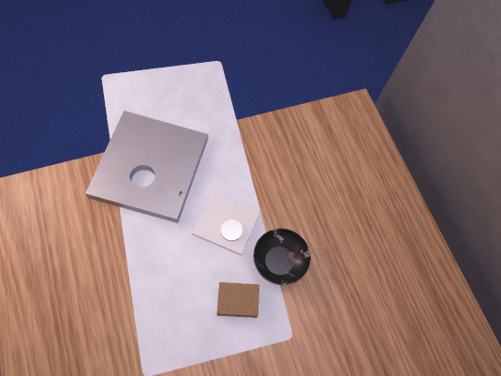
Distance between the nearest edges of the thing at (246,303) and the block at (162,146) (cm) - 15.1 cm
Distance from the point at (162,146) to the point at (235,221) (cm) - 22.6 cm
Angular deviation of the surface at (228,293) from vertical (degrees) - 90°
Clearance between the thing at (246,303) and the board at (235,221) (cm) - 6.1 cm
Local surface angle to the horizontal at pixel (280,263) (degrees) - 0°
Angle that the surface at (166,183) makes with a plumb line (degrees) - 90°
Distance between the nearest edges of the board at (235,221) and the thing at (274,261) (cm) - 2.5 cm
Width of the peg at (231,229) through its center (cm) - 4.4 cm
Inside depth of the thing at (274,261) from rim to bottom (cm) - 3.5 cm
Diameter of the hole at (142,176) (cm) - 5.0 cm
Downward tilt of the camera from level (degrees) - 66°
